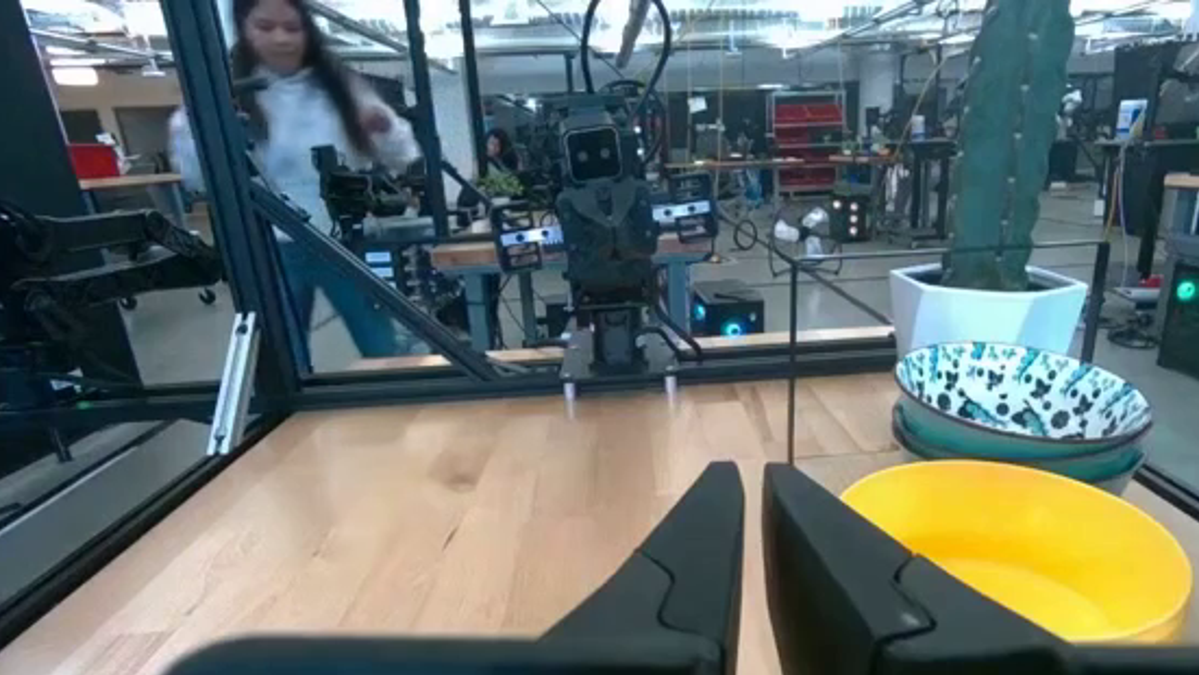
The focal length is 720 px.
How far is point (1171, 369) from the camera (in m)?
3.017
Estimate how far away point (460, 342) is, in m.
0.859
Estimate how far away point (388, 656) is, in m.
0.035
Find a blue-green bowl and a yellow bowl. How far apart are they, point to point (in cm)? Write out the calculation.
Blue-green bowl: pixel (1108, 475), depth ≈ 32.0 cm
Yellow bowl: pixel (1041, 541), depth ≈ 30.6 cm
Difference across the image ≈ 4.6 cm
Depth difference = 32.0 − 30.6 = 1.4 cm
Distance = √(difference across the image² + depth difference²) = √(4.6² + 1.4²) = 4.8 cm
